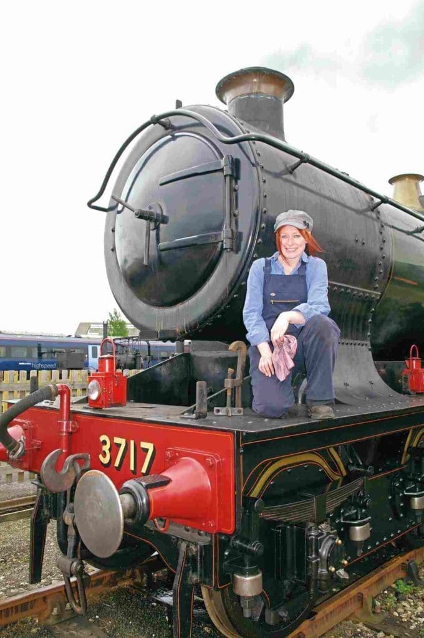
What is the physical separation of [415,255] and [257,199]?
1.75m

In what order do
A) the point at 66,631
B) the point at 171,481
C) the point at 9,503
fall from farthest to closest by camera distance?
the point at 9,503 → the point at 66,631 → the point at 171,481

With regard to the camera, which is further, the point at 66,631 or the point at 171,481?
the point at 66,631

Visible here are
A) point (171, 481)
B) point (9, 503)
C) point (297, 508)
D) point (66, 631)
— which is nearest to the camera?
point (171, 481)

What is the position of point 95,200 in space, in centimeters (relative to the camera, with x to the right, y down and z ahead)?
(-80, -81, 357)

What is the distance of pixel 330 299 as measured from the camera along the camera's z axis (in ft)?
10.2

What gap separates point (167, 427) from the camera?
7.22ft

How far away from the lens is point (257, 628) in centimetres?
243

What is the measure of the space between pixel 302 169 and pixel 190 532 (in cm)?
209

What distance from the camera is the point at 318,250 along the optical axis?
2.62 metres

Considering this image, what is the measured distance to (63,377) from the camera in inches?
329

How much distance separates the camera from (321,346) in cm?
246

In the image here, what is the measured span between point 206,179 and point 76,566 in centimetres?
209

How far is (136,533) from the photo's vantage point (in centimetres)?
254

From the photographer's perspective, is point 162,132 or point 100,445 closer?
point 100,445

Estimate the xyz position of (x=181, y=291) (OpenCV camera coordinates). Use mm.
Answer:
(-174, -156, 3002)

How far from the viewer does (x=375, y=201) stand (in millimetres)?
3709

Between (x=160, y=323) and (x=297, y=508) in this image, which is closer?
(x=297, y=508)

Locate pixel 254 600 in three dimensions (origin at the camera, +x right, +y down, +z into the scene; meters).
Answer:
(0.19, 1.24, 2.30)

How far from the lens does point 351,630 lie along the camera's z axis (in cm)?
289

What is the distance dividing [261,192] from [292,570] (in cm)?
183

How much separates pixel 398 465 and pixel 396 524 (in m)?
0.35

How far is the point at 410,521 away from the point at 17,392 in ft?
19.3
